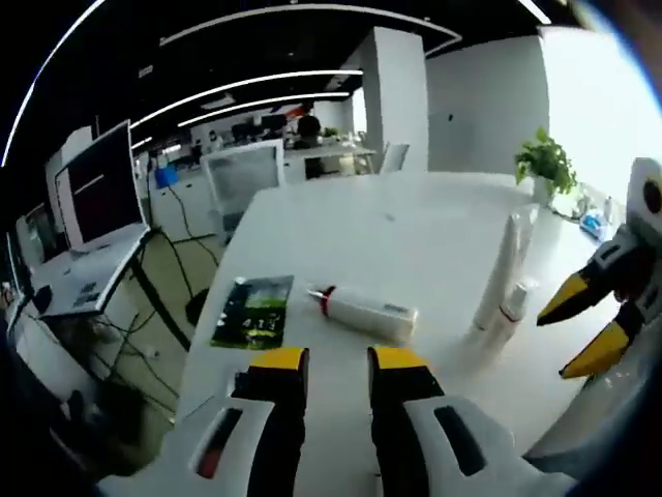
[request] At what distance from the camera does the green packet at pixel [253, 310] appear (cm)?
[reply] Approx. 32.6 cm.
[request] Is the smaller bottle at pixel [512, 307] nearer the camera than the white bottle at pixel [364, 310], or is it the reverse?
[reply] The smaller bottle.
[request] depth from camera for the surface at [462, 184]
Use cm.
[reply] Approx. 90.4 cm.
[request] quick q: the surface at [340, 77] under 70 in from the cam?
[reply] No.
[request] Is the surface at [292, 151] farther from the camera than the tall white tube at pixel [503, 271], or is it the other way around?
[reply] The surface at [292, 151].
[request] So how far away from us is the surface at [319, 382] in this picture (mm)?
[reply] Approx. 217 mm.
